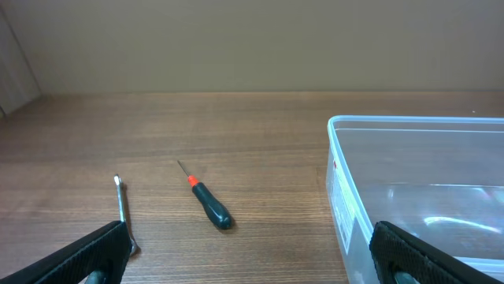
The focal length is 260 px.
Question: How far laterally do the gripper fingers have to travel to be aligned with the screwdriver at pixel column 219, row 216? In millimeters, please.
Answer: Should be 37 mm to the left.

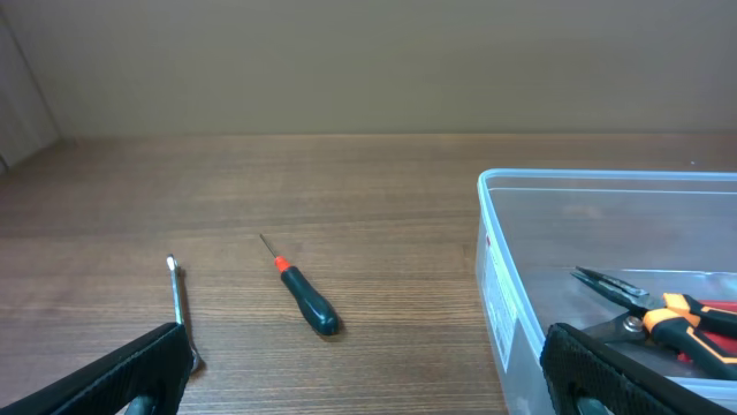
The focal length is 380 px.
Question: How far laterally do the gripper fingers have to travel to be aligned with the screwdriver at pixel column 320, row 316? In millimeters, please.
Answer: Should be 37 mm to the left.

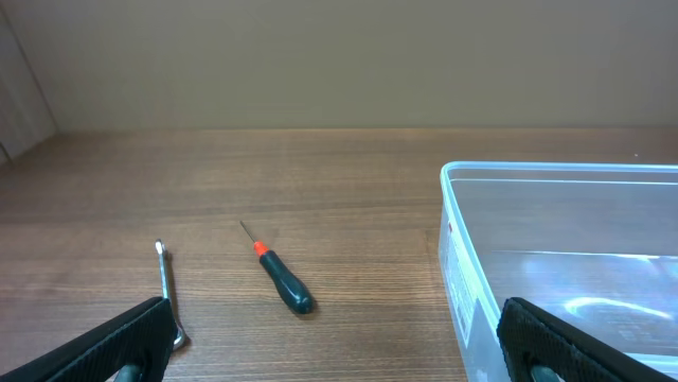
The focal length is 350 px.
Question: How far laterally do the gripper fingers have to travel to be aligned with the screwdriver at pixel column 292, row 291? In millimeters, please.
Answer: Should be 40 mm to the left.

